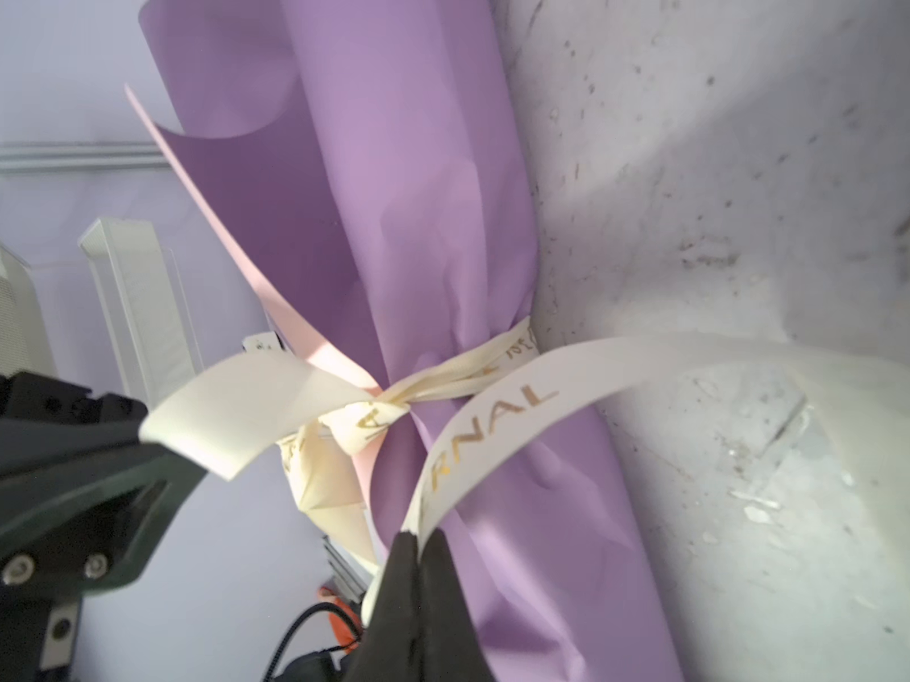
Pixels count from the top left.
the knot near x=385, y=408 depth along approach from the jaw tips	3.5 centimeters
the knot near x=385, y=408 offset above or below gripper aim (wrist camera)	1.4 centimeters up
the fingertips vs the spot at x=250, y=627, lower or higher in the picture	higher
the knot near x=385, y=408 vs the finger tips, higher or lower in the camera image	higher
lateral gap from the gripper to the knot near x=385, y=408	0.8 centimeters to the left
